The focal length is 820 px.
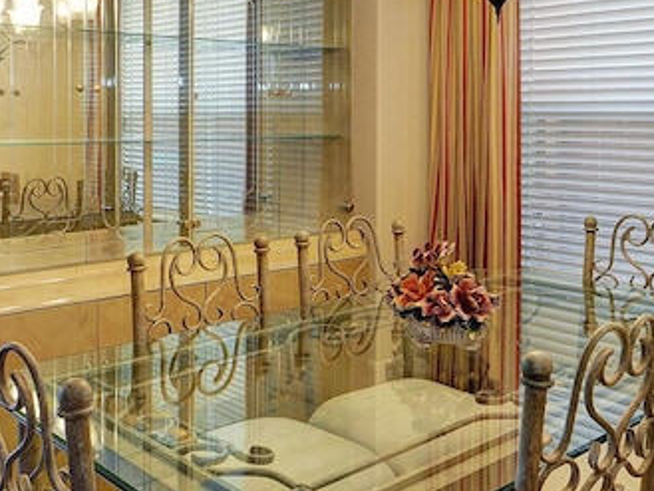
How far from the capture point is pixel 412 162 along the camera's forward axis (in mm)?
4086

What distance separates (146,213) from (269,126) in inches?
29.6

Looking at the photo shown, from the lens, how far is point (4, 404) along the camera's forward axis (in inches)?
57.0

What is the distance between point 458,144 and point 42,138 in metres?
1.87

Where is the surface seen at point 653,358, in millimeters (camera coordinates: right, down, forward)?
(605, 209, 1533)

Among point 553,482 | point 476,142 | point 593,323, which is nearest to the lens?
point 553,482

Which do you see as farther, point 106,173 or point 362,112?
point 362,112

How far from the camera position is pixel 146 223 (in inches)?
125

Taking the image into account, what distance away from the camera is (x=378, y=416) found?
1868 mm

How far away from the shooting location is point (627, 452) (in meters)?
1.54

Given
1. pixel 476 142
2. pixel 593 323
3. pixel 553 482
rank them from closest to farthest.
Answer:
1. pixel 553 482
2. pixel 593 323
3. pixel 476 142

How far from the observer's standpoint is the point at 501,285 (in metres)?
3.07

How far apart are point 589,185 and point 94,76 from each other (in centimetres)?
205

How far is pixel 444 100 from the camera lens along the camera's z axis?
12.6 ft

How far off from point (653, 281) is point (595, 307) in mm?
621

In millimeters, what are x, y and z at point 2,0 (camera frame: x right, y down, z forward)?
(-1094, -826, 2709)

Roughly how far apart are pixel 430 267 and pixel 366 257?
1.29 meters

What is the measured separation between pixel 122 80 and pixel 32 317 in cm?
95

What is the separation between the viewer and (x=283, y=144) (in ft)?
12.1

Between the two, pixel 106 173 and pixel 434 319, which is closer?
pixel 434 319

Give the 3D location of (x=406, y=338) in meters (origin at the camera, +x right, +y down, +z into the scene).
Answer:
(0.23, 0.27, 2.43)

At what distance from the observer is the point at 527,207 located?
11.9 ft
